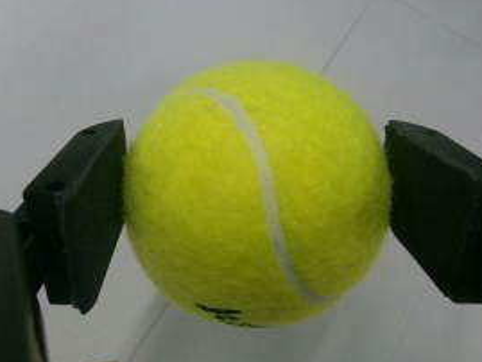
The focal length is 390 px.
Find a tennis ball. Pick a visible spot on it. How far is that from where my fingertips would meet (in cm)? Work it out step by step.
Where the fingertips would meet: pixel (246, 164), depth ≈ 10.8 cm
Tennis ball: pixel (257, 185), depth ≈ 6.3 cm
Ahead = object depth - fingertip depth = 6.3 - 10.8 = -4.5 cm
Right of the fingertips ≈ 0.0 cm
Down from the fingertips ≈ 0.5 cm
Straight-line distance = √(ahead² + right² + down²) = √((-4.5)² + 0.0² + 0.5²) = 4.5 cm
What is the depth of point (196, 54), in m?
0.202
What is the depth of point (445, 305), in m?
0.174
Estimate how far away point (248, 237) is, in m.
0.065
